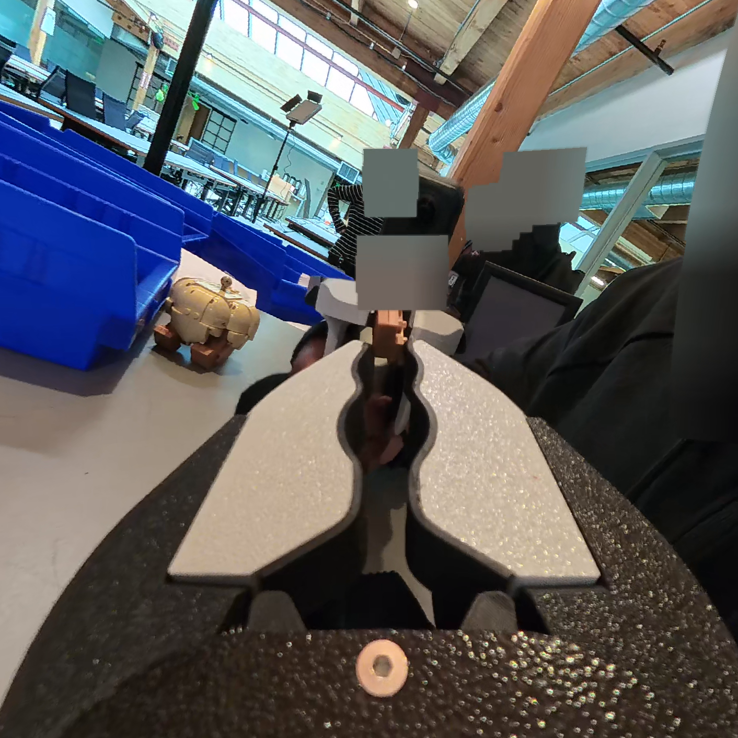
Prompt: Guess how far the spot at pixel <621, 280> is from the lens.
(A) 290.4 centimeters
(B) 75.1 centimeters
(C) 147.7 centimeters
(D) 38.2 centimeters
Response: D

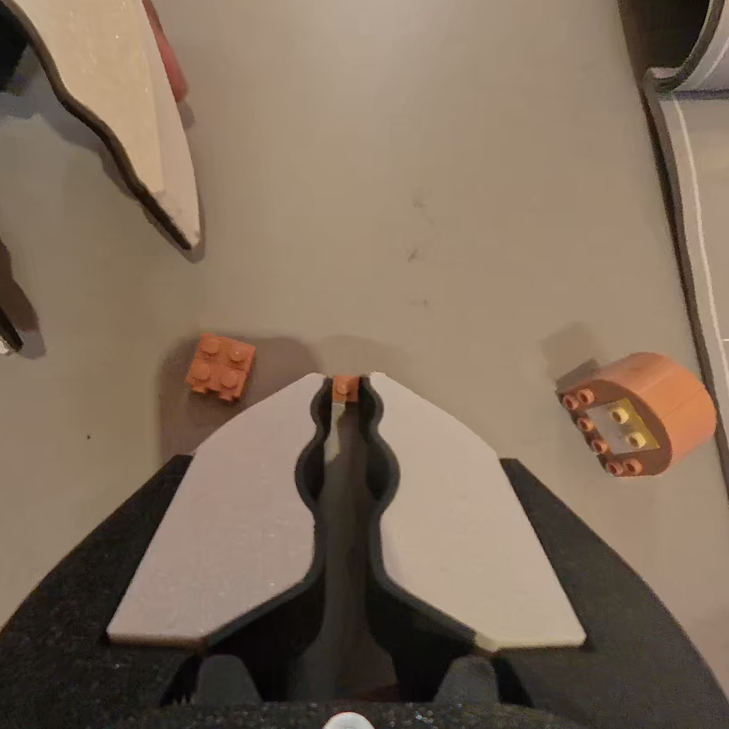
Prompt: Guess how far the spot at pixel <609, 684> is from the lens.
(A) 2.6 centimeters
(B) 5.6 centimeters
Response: B

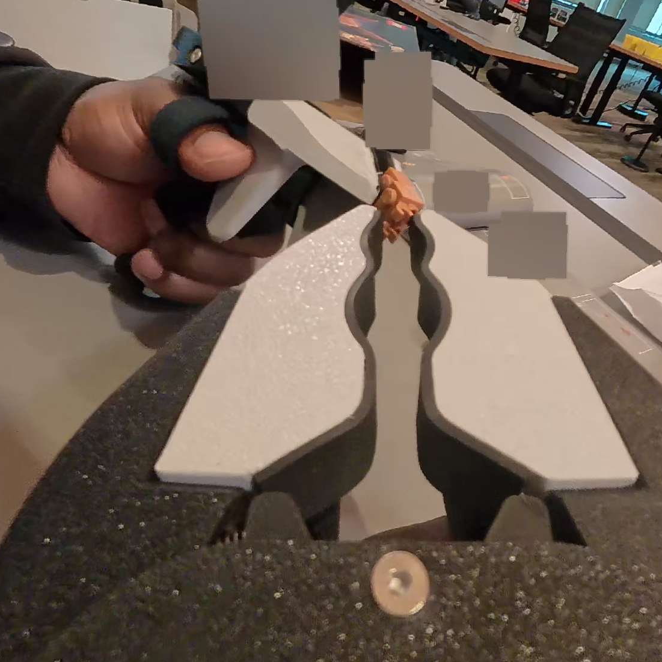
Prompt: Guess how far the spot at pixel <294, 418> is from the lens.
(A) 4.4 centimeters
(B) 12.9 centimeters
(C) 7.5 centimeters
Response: C

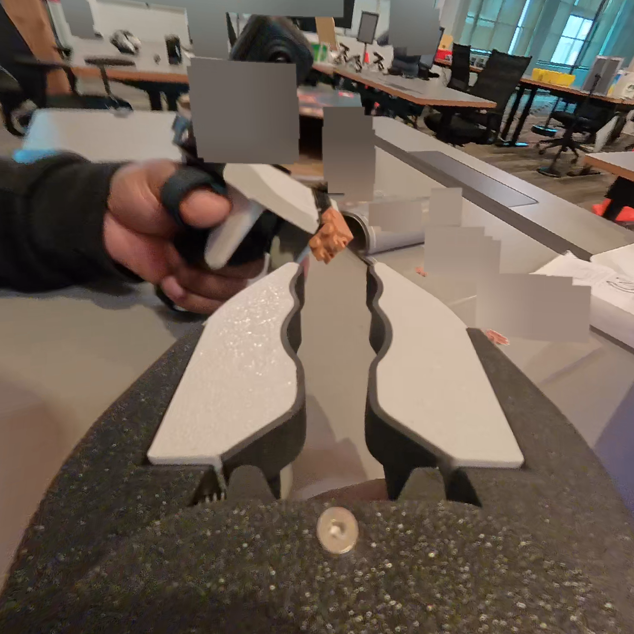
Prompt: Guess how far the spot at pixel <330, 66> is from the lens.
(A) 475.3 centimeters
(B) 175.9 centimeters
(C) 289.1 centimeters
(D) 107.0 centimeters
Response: C

